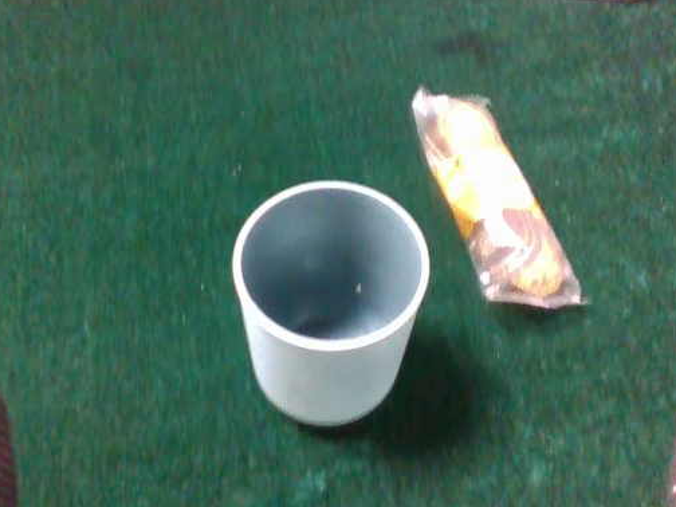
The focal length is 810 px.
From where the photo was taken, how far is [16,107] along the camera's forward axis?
0.463m

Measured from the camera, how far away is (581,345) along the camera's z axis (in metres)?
0.402

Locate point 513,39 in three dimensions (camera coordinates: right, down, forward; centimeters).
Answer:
(10.8, -13.2, 50.7)

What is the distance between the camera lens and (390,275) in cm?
34.6

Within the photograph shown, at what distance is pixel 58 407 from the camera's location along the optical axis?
1.227ft

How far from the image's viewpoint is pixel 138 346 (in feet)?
1.283

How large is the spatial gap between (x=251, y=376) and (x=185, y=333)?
0.040m

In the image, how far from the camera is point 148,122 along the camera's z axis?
0.462 meters

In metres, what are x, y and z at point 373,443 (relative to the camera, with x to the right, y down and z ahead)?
(0.016, 0.086, 0.372)

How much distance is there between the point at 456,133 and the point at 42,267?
224 mm

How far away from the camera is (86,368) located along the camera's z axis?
1.260 feet

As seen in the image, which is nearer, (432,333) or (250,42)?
(432,333)

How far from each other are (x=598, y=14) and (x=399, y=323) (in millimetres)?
325

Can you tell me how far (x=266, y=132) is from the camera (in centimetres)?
46.2

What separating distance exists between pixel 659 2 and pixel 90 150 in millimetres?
367

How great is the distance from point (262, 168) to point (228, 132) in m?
0.032

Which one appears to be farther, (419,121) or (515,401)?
(419,121)

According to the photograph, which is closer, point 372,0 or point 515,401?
point 515,401

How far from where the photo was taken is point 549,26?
0.515 m

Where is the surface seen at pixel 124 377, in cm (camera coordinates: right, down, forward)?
(-10.1, 5.8, 38.3)

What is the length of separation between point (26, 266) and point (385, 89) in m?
0.225

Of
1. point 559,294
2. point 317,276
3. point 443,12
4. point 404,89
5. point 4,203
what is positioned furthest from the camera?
point 443,12

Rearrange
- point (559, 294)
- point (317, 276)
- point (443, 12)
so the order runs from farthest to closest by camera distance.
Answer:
point (443, 12)
point (559, 294)
point (317, 276)
